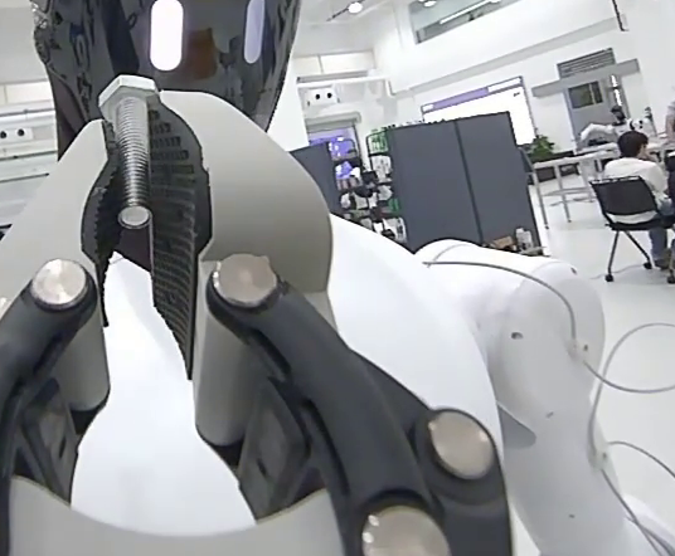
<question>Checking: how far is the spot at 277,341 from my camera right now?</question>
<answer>about 8.4cm</answer>
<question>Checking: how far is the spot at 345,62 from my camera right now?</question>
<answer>about 628.8cm</answer>
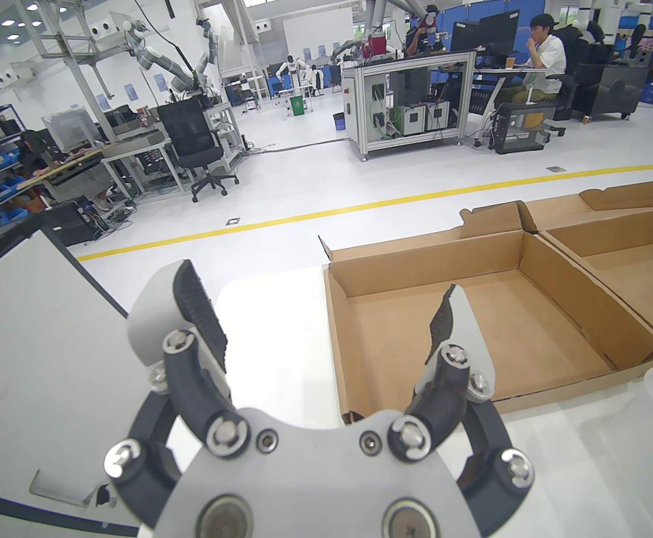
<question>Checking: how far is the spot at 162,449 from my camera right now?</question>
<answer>about 7.0cm</answer>
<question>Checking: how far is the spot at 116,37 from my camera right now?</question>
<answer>about 299.8cm</answer>
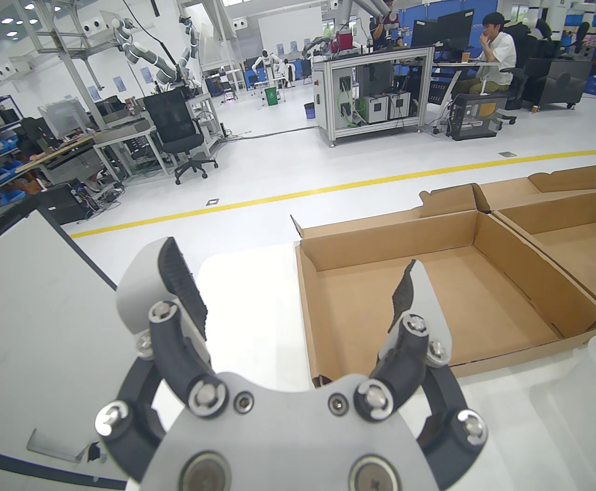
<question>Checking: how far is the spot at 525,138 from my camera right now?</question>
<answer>about 227.3cm</answer>
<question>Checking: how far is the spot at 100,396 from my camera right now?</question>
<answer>about 40.4cm</answer>
